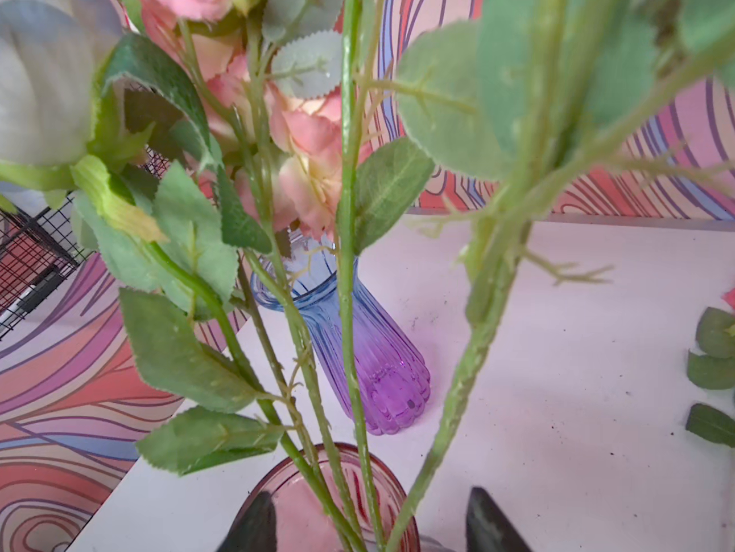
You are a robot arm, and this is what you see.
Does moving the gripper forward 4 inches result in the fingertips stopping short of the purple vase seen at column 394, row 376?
yes

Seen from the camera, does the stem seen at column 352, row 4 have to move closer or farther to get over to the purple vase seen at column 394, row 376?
farther

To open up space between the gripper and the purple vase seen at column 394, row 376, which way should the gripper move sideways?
left

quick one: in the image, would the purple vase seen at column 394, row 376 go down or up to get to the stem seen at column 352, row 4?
up

